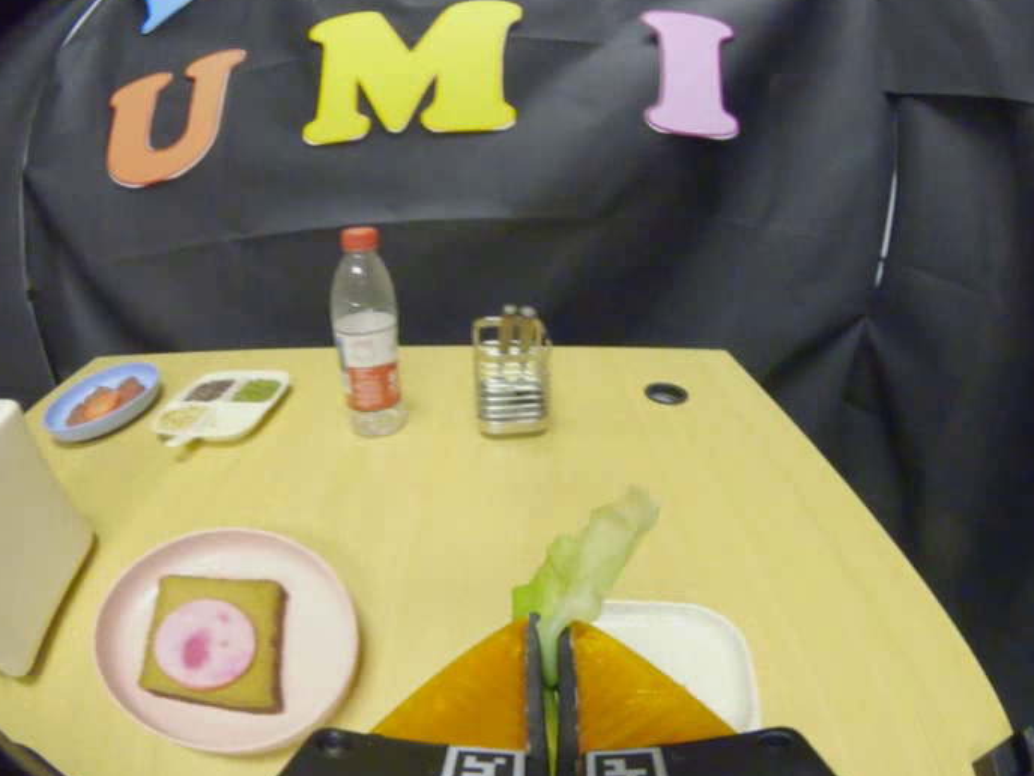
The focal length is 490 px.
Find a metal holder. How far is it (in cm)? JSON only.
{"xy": [511, 375], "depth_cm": 48.7}
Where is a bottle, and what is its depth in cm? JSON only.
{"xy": [367, 336], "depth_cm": 42.6}
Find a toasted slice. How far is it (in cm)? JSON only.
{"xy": [215, 642], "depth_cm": 19.9}
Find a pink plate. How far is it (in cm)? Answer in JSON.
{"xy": [310, 588], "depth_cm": 27.2}
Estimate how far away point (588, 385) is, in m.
0.638
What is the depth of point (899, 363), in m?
0.740
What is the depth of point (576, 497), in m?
0.421
